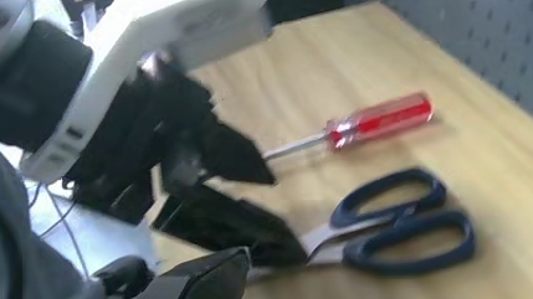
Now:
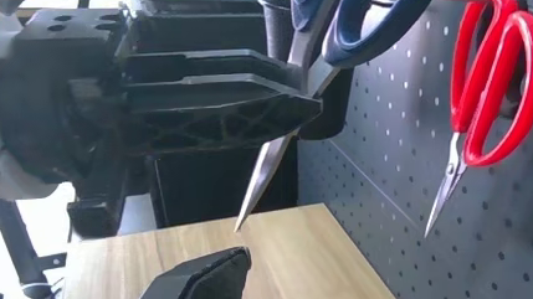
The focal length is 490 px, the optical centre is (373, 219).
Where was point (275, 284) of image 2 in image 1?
[347, 78]
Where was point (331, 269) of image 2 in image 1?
[403, 60]
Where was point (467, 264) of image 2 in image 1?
out of view
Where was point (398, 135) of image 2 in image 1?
out of view
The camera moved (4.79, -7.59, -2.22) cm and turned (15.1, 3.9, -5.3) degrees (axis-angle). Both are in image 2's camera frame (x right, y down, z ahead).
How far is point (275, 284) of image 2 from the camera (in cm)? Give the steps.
Match in image 1: (347, 78)
Lens distortion: small
Without the rotation = (347, 78) rotated by (-15.1, -3.9, 5.3) degrees = (322, 207)
Parallax in y = 207 - 284 = -77 px
Pixels from centre = 207 - 219 = -12 px
Depth = (focal length × move down - pixels from centre × move ahead) / parallax = (490 × (-7.59) - (-12) × (-2.22)) / (-77) = (-3719.1 - 26.64) / (-77) = -3745.74 / (-77) = 48.6 cm
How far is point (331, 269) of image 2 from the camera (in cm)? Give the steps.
Match in image 1: (403, 60)
Lens distortion: small
Without the rotation = (403, 60) rotated by (-15.1, -3.9, 5.3) degrees = (377, 196)
Parallax in y = 196 - 269 = -73 px
Pixels from centre = 196 - 219 = -23 px
Depth = (focal length × move down - pixels from centre × move ahead) / parallax = (490 × (-7.59) - (-23) × (-2.22)) / (-73) = (-3719.1 - 51.06) / (-73) = -3770.16 / (-73) = 51.6 cm
